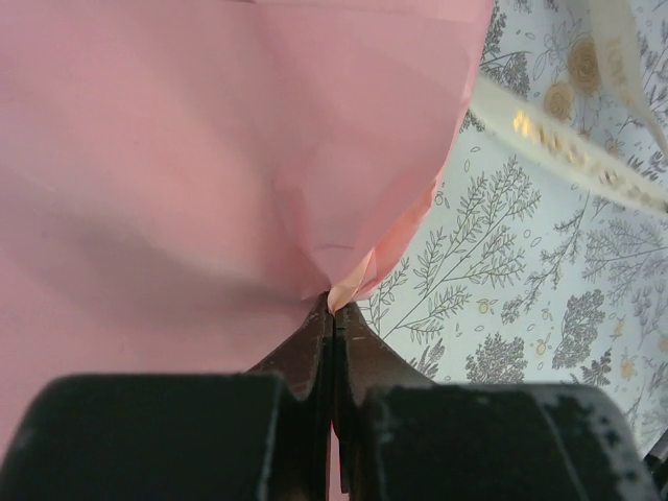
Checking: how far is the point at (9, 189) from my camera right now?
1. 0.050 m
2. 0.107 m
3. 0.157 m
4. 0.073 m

3

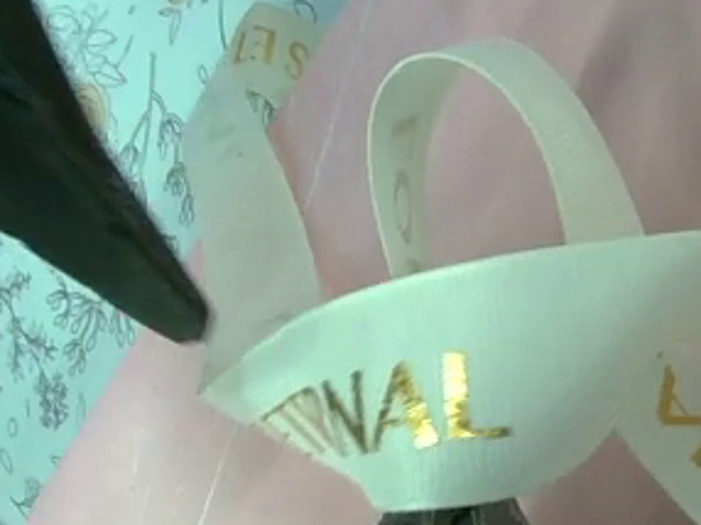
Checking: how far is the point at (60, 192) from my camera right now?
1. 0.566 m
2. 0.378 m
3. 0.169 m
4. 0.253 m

3

